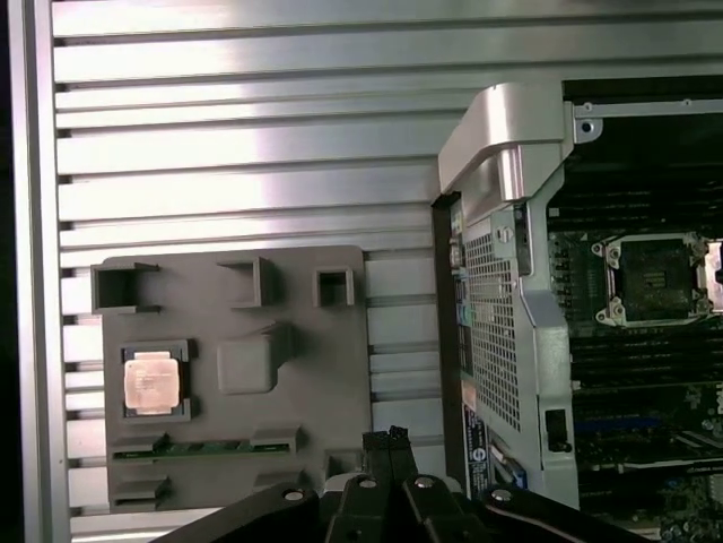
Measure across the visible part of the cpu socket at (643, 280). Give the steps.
Physical size ~ 8.2 cm
Edge pixels: (606, 283), (705, 276)
Size in the image = sqrt((705 - 606)**2 + (283 - 276)**2) = 99 px
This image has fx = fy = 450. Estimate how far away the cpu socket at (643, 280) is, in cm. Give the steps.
Distance = focal length * physical size / size in the image = 450 * 8.2 / 99 = 37.3 cm
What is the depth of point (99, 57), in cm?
38.3
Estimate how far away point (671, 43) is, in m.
0.393
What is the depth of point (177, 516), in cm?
36.7
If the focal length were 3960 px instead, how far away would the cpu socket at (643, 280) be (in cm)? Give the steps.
Distance = focal length * physical size / size in the image = 3960 * 8.2 / 99 = 328.0 cm
